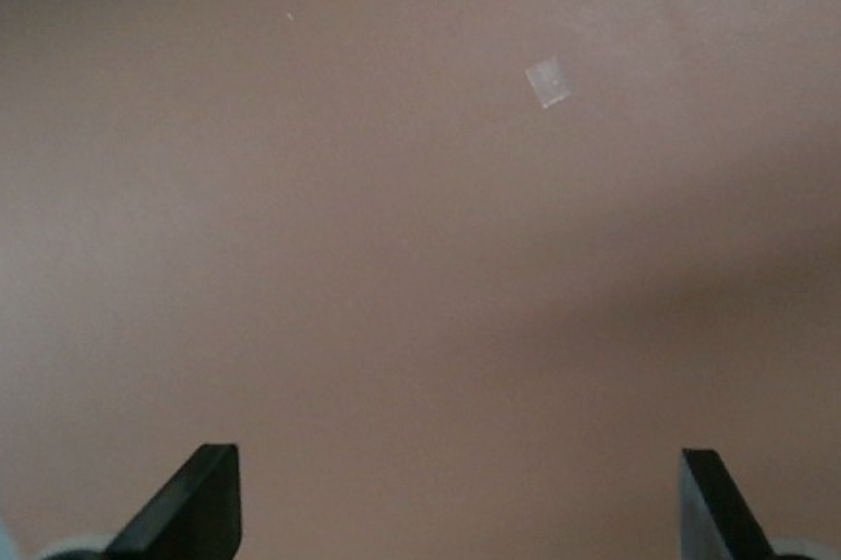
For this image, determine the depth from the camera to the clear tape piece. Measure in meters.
Approximately 0.528 metres.

